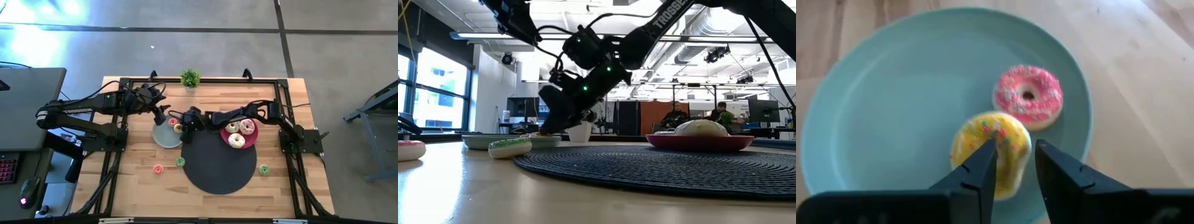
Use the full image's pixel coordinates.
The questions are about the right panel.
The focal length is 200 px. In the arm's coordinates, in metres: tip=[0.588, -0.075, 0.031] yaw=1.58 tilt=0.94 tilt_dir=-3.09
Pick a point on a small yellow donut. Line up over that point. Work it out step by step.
Small yellow donut: pixel (1010, 138)
Spot straight below the gripper: (1018, 147)
Offset right in the picture ~ -0.005 m
Offset up in the picture ~ 0.003 m
Picture right, in the arm's axes = (cos(yaw), sin(yaw)) = (cos(1.58), sin(1.58)) = (-0.009, 1.000)
Picture up, in the arm's axes = (-sin(yaw), cos(yaw)) = (-1.000, -0.009)
Move = offset right * picture right + offset up * picture up = -0.005 * (-0.009, 1.000) + 0.003 * (-1.000, -0.009) = (-0.003, -0.005) m
Target = tip + move = (0.588, -0.075) + (-0.003, -0.005) = (0.585, -0.080) m
Distance to move = sqrt((-0.003)**2 + (-0.005)**2) = 0.006 m
Lined up before moving (within 0.02 m)? 0.006 < 0.02, so yes
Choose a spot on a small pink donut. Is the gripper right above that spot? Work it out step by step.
Small pink donut: pixel (1028, 97)
Spot straight below the gripper: (1018, 147)
Offset right in the picture ~ 0.008 m
Offset up in the picture ~ 0.040 m
Picture right, in the arm's axes = (cos(yaw), sin(yaw)) = (cos(1.58), sin(1.58)) = (-0.009, 1.000)
Picture up, in the arm's axes = (-sin(yaw), cos(yaw)) = (-1.000, -0.009)
Move = offset right * picture right + offset up * picture up = 0.008 * (-0.009, 1.000) + 0.040 * (-1.000, -0.009) = (-0.040, 0.008) m
Target = tip + move = (0.588, -0.075) + (-0.040, 0.008) = (0.548, -0.067) m
Distance to move = sqrt((-0.040)**2 + 0.008**2) = 0.041 m
Lined up (within 0.02 m)? 0.041 >= 0.02, so no
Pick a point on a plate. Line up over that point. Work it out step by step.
Plate: pixel (889, 93)
Spot straight below the gripper: (1018, 147)
Offset right in the picture ~ -0.096 m
Offset up in the picture ~ 0.053 m
Picture right, in the arm's axes = (cos(yaw), sin(yaw)) = (cos(1.58), sin(1.58)) = (-0.009, 1.000)
Picture up, in the arm's axes = (-sin(yaw), cos(yaw)) = (-1.000, -0.009)
Move = offset right * picture right + offset up * picture up = -0.096 * (-0.009, 1.000) + 0.053 * (-1.000, -0.009) = (-0.052, -0.096) m
Target = tip + move = (0.588, -0.075) + (-0.052, -0.096) = (0.536, -0.171) m
Distance to move = sqrt((-0.052)**2 + (-0.096)**2) = 0.109 m
Lined up before moving (within 0.02 m)? 0.109 >= 0.02, so no
